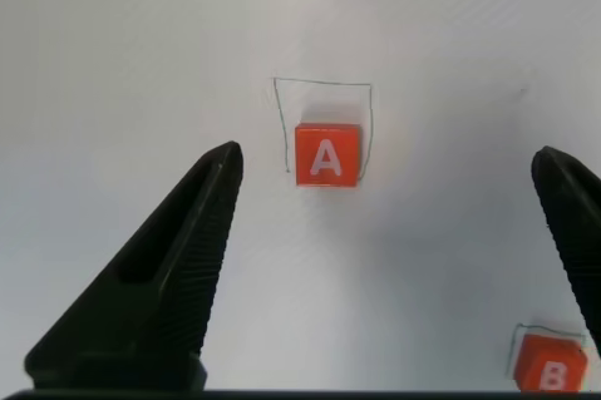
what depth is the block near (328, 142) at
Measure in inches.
7.6 inches.
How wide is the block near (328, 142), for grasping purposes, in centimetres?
3.0 centimetres.
